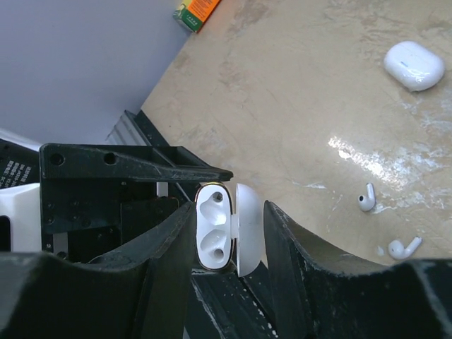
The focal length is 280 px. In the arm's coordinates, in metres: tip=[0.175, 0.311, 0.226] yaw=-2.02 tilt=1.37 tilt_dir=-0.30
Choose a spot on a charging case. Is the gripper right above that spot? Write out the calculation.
Charging case: pixel (219, 226)
Going straight down, the gripper lands at: (245, 214)
Error right in the picture ≈ -0.015 m
Error up in the picture ≈ -0.006 m
Picture right, in the arm's axes = (cos(yaw), sin(yaw)) = (cos(-2.02), sin(-2.02)) = (-0.434, -0.901)
Picture up, in the arm's axes = (-sin(yaw), cos(yaw)) = (0.901, -0.434)
Move = error right × picture right + error up × picture up = -0.015 × (-0.434, -0.901) + (-0.006) × (0.901, -0.434) = (0.001, 0.016) m
Goal = tip + move = (0.175, 0.311) + (0.001, 0.016) = (0.176, 0.327) m
Distance to move = √(0.001² + 0.016²) = 0.016 m
Lined up (within 0.02 m)? 0.016 < 0.02, so yes
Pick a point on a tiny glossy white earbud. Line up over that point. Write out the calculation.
Tiny glossy white earbud: pixel (396, 248)
Going straight down, the gripper lands at: (245, 214)
Error right in the picture ≈ 0.052 m
Error up in the picture ≈ 0.001 m
Picture right, in the arm's axes = (cos(yaw), sin(yaw)) = (cos(-2.02), sin(-2.02)) = (-0.434, -0.901)
Picture up, in the arm's axes = (-sin(yaw), cos(yaw)) = (0.901, -0.434)
Move = error right × picture right + error up × picture up = 0.052 × (-0.434, -0.901) + 0.001 × (0.901, -0.434) = (-0.022, -0.047) m
Goal = tip + move = (0.175, 0.311) + (-0.022, -0.047) = (0.153, 0.264) m
Distance to move = √((-0.022)² + (-0.047)²) = 0.052 m
Already lined up (within 0.02 m)? 0.052 ≥ 0.02, so no
